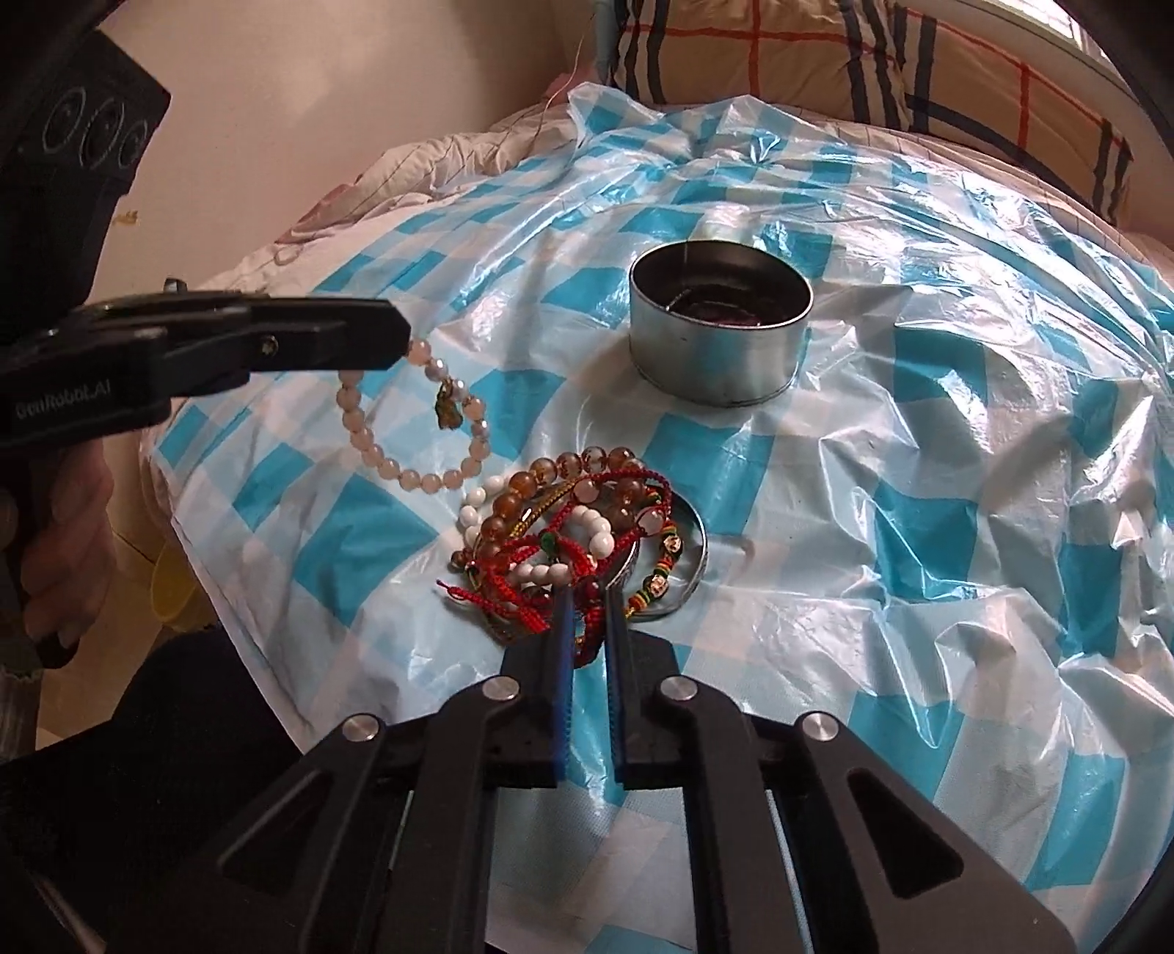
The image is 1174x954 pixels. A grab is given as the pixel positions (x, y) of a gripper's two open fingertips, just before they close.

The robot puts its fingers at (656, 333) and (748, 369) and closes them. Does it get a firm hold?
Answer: No

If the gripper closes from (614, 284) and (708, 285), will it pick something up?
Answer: Yes

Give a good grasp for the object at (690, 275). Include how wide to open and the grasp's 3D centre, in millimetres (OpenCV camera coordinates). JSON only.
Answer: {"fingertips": [[770, 308], [827, 313]], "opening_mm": 33, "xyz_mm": [112, -98, 210]}

